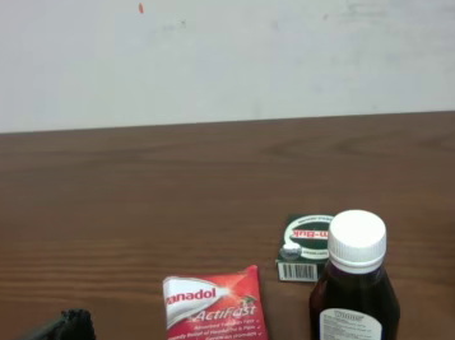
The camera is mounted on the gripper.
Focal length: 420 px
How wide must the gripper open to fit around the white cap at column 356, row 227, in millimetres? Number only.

29

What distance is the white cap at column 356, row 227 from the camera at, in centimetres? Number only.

21.4

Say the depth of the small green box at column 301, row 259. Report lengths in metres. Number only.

0.325

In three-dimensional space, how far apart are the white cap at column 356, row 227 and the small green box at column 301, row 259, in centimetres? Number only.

12.0

